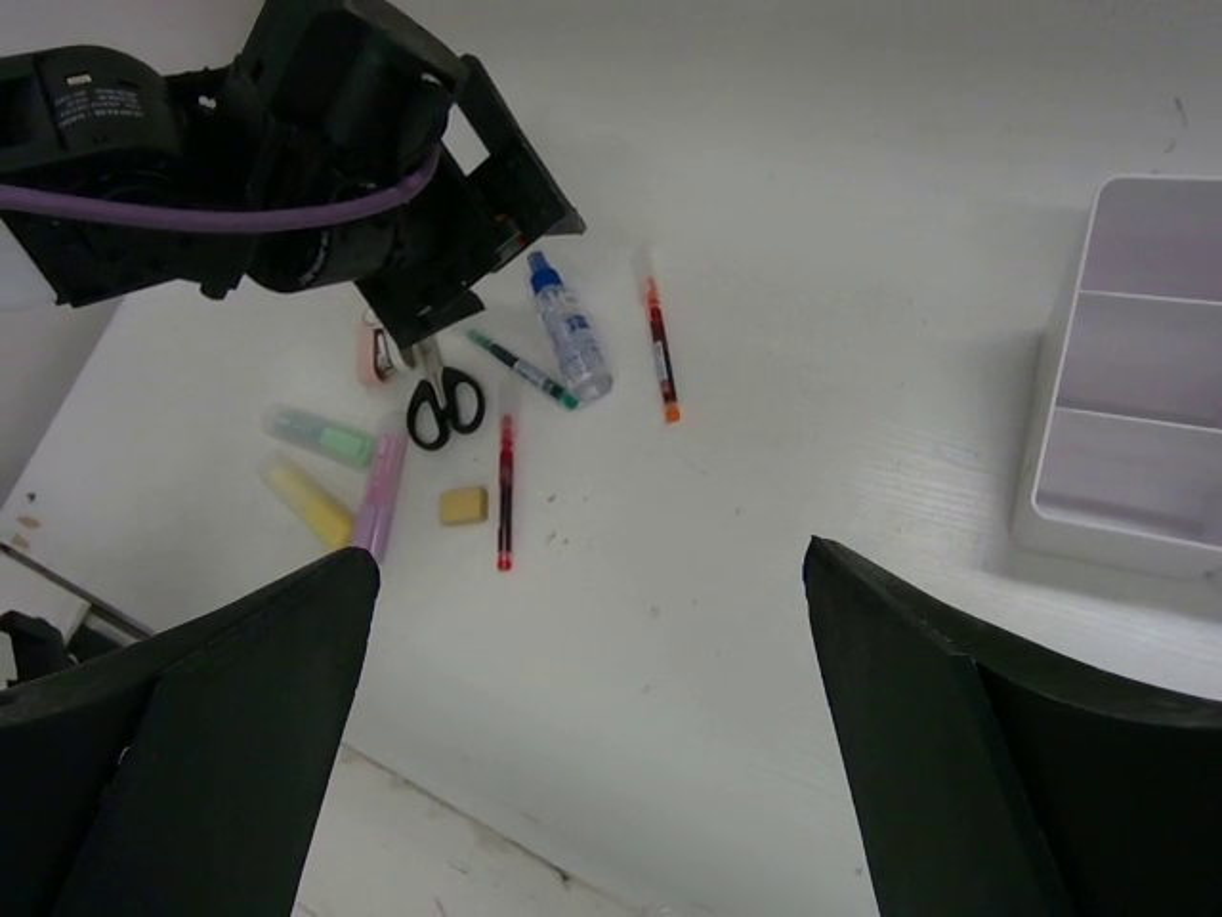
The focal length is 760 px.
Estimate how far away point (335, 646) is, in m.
0.129
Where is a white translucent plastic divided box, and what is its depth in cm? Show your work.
Pixel: (1121, 467)
Endpoints: (1117, 178), (1117, 564)
Size in pixels = 564 - 178 = 386 px
True size: about 19.0 cm
Distance = focal length * true size / size in pixels = 760 * 19.0 / 386 = 37.4 cm
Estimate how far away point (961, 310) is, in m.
0.477
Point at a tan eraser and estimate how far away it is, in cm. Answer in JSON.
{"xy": [464, 505], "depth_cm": 53.1}
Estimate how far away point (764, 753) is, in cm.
42.9
